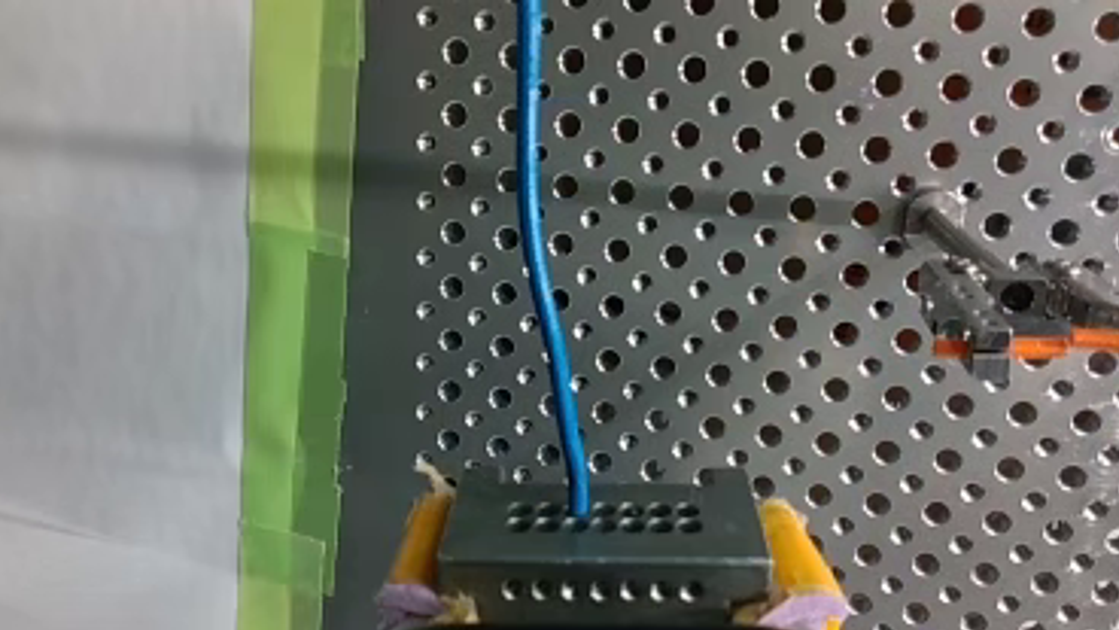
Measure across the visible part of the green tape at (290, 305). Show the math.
Actual size ≈ 3.9 cm
Edges: (248, 363), (343, 366)
Size in the image = sqrt((343 - 248)^2 + (366 - 363)^2) = 95 px
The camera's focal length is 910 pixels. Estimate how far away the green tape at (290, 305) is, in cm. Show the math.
Depth = focal length * actual size / size in the image = 910 * 3.9 / 95 = 37.4 cm
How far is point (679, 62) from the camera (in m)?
0.29
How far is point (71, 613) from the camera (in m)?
0.43
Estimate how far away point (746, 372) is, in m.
0.32
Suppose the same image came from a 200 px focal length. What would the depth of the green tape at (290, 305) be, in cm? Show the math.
Depth = focal length * actual size / size in the image = 200 * 3.9 / 95 = 8.2 cm
